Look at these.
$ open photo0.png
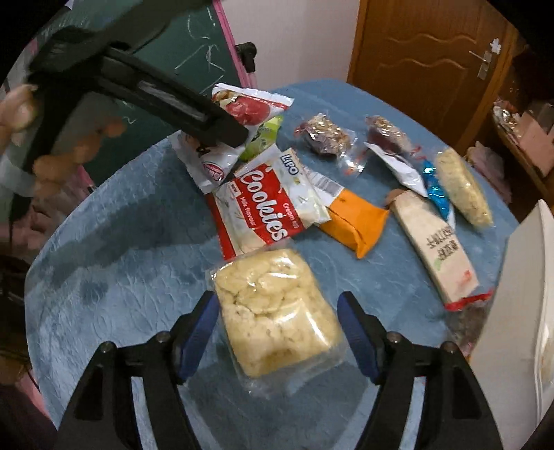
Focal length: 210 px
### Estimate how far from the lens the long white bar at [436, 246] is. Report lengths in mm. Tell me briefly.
150 mm from the camera.

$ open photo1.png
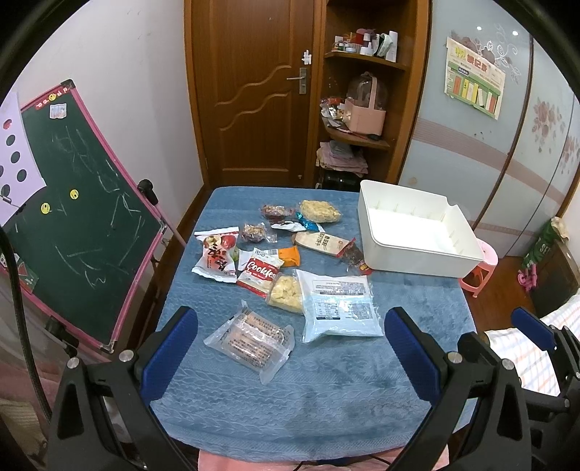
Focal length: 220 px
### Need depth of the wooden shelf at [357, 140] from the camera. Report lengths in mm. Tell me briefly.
About 996 mm.

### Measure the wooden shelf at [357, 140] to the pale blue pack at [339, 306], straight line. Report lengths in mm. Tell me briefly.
Around 922 mm, point to point.

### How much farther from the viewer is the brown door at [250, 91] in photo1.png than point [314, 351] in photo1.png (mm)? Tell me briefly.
Close to 930 mm.

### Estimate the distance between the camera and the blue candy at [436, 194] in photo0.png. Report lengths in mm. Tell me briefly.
It's roughly 165 mm from the lens.

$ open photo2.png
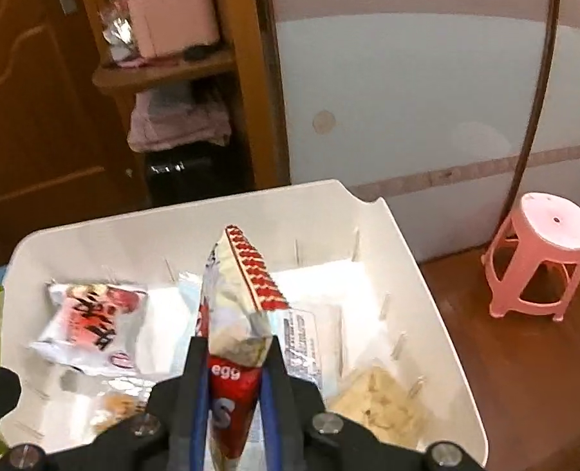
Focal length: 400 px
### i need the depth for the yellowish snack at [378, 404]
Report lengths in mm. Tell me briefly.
Somewhere near 229 mm.

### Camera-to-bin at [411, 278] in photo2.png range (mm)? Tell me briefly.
Estimated at 257 mm.

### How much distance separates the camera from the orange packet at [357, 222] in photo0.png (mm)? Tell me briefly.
150 mm.

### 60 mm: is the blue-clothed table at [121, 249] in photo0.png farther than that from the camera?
Yes

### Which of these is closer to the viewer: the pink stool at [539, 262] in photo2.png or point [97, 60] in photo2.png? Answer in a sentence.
The closer one is the pink stool at [539, 262] in photo2.png.

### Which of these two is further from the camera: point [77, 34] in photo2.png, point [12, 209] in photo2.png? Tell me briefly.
It would be point [12, 209] in photo2.png.

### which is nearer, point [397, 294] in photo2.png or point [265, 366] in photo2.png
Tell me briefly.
That's point [265, 366] in photo2.png.

